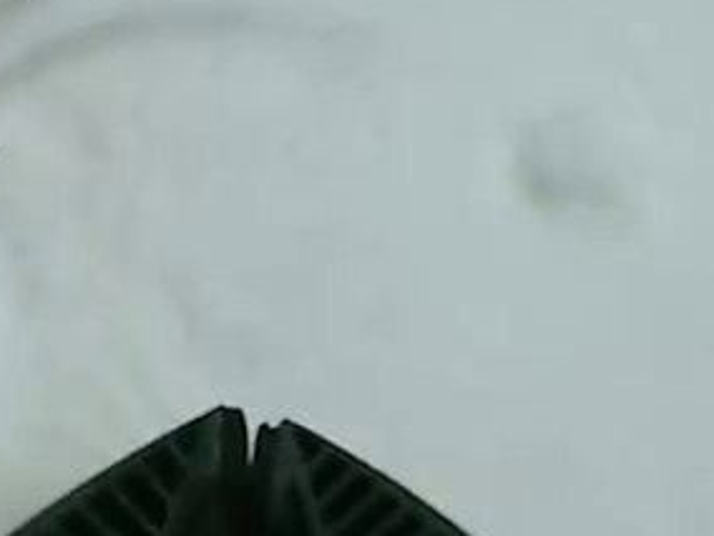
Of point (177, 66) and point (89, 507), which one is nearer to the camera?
point (89, 507)

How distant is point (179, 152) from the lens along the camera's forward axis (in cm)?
19.8

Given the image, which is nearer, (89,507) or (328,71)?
(89,507)

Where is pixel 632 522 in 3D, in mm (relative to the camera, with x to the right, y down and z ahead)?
(42, 39, 176)

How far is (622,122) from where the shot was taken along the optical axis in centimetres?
20.0

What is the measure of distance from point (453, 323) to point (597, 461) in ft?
0.10

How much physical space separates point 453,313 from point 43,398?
0.224ft

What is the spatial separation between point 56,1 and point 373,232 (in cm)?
7.4

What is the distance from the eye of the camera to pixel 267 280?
19.0 centimetres

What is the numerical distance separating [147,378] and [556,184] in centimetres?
7.6

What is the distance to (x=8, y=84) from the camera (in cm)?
20.3

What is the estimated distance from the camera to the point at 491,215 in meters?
0.19

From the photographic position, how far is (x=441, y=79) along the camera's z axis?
203 millimetres

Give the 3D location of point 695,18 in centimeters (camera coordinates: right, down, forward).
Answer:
(5.9, -4.4, 20.7)

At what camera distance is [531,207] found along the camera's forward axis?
0.639ft

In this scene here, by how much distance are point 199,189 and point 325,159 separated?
0.073 feet

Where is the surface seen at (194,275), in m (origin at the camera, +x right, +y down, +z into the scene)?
(-0.027, 0.001, 0.190)

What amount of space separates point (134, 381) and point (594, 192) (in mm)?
83

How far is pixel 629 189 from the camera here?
196 mm

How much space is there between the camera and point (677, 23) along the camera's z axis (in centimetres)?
20.7
